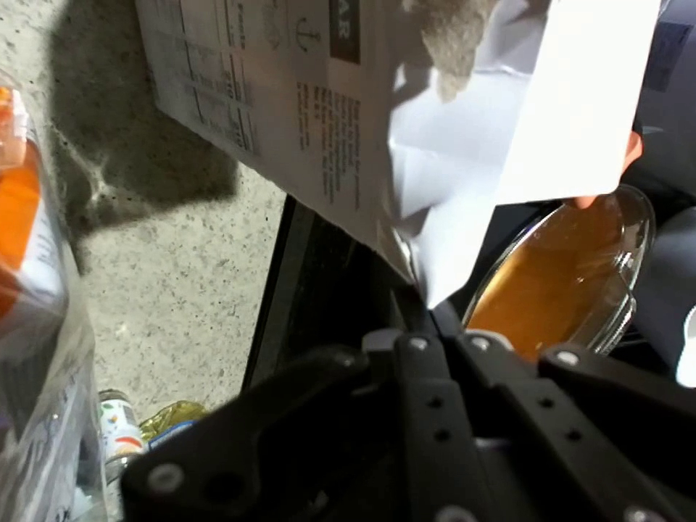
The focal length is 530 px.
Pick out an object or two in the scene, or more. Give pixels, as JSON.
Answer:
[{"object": "glass dish", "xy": [547, 282]}, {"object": "white box", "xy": [286, 109]}]

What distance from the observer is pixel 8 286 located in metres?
0.200

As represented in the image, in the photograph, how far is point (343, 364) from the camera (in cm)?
11.7

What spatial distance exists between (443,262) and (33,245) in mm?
191

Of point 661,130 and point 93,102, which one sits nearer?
point 93,102

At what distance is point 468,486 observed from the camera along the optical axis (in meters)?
0.076

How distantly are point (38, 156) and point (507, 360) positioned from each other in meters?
0.278

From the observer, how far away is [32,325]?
205 mm

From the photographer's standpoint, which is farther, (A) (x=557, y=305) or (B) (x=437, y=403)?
(A) (x=557, y=305)

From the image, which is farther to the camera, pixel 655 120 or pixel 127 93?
pixel 655 120

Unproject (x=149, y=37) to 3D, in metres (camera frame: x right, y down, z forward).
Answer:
(-0.135, -0.153, 0.357)

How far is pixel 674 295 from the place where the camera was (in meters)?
0.738

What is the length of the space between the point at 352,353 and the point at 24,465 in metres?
0.162

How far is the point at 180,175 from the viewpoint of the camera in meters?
0.437

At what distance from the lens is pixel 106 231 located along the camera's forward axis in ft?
1.403

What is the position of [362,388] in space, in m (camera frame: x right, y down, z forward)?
(0.003, 0.029, 0.120)

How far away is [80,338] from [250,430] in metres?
0.221

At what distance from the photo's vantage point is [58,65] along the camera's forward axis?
0.352m
